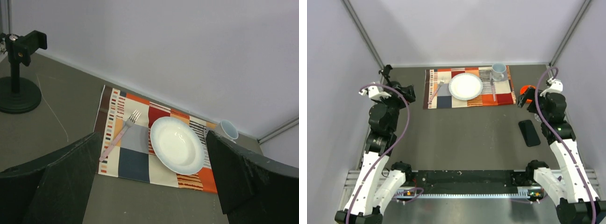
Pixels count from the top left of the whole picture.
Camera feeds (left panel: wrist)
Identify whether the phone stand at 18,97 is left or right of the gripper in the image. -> left
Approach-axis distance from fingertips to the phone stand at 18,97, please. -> 23.2 centimeters
